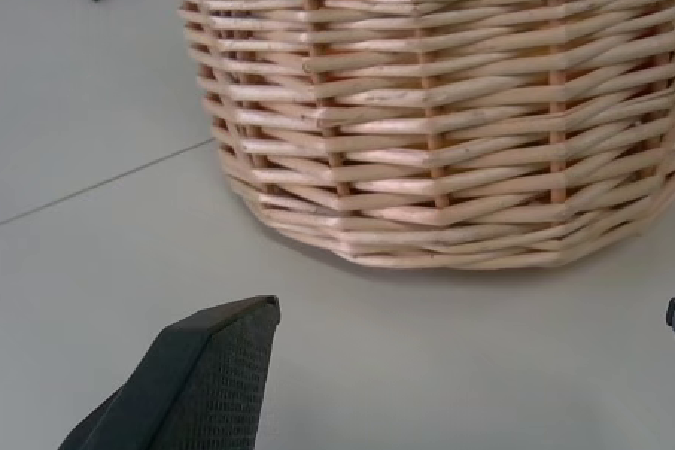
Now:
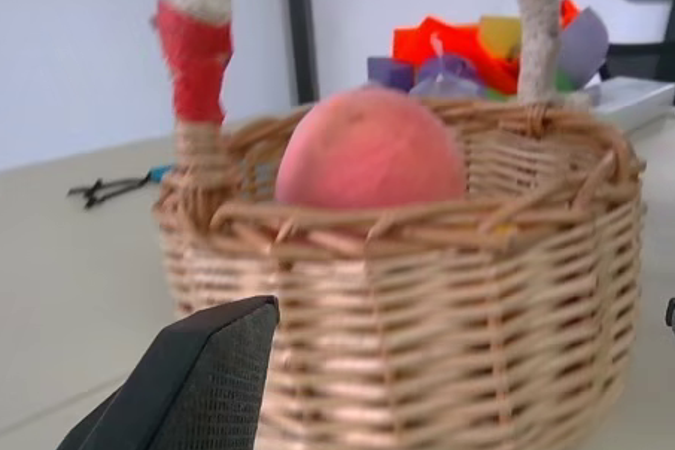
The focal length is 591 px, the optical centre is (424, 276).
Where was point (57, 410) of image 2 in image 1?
[80, 192]
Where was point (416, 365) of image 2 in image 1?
[464, 129]
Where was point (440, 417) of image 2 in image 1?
[486, 192]
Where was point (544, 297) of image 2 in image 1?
[617, 54]
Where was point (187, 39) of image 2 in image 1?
out of view
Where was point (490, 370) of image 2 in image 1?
[547, 139]
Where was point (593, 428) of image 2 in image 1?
[645, 227]
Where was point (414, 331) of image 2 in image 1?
[464, 87]
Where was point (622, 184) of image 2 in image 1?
out of view
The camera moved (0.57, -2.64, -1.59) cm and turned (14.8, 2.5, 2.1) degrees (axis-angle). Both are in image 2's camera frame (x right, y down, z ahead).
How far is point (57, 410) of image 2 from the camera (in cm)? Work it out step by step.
Match in image 1: (80, 192)
Lens distortion: too large to triangulate
Depth ≈ 25.9 cm
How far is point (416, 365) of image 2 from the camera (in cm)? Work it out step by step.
Match in image 1: (464, 129)
Lens distortion: small
Without the rotation = (464, 129) rotated by (-14.8, -2.5, -2.1) degrees = (435, 284)
Parallax in y = 284 - 365 = -81 px
Pixels from centre = 284 - 276 = 8 px
Depth = (focal length × move down - pixels from centre × move ahead) / parallax = (591 × (-2.64) - 8 × (-1.59)) / (-81) = (-1560.24 - (-12.72)) / (-81) = -1547.52 / (-81) = 19.1 cm
